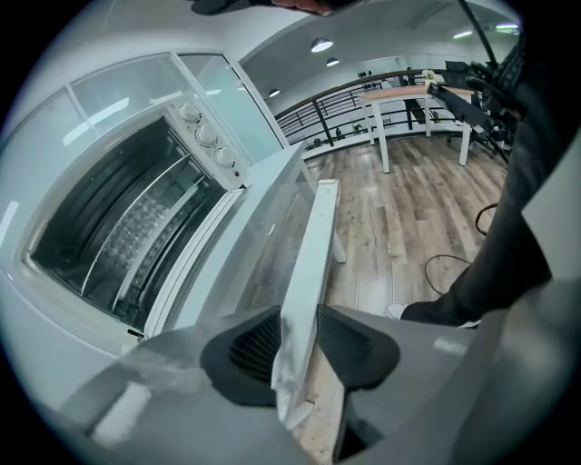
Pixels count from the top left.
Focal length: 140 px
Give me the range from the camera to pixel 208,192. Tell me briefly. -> It's about 0.27 metres away.
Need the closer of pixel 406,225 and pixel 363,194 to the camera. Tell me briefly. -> Pixel 406,225.
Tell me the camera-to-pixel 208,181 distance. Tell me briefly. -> 0.26 metres, roughly.
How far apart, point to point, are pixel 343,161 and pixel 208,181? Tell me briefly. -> Estimated: 1.91 metres.
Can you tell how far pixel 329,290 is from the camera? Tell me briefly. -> Around 0.82 metres.
